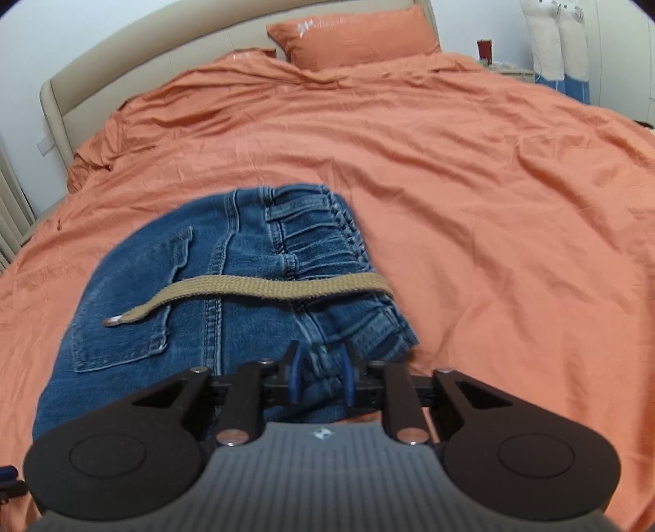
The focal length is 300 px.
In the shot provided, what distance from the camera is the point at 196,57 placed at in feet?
3.02

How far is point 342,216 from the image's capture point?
23.6cm

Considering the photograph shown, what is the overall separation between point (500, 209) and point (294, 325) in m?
0.22

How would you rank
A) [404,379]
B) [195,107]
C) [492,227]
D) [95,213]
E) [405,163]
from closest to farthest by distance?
[404,379] → [492,227] → [405,163] → [95,213] → [195,107]

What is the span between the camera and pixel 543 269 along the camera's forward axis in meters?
0.19

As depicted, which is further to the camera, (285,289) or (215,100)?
(215,100)

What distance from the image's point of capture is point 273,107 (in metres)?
0.67

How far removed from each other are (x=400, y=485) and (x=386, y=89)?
0.74m

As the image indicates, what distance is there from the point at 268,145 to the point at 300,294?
39.4 centimetres

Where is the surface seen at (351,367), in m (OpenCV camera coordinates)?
(0.008, 0.032, 0.103)

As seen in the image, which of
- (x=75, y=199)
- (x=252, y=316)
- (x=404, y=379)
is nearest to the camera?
(x=404, y=379)

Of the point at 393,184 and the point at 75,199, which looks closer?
the point at 393,184

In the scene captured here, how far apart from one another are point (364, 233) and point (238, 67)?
35.48 inches

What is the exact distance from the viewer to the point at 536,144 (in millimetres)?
318

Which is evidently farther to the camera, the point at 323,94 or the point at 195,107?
the point at 195,107

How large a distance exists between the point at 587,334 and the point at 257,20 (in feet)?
4.66

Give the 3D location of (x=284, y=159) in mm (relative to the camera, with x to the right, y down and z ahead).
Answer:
(-64, -170, 420)

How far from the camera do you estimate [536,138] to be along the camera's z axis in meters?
0.33

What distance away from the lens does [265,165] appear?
42.6cm

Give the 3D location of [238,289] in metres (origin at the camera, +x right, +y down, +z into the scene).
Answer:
(-0.056, 0.008, 0.185)

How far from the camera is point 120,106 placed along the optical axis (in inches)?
34.78

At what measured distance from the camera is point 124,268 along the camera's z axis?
0.805ft

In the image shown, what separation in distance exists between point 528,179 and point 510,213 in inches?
3.21
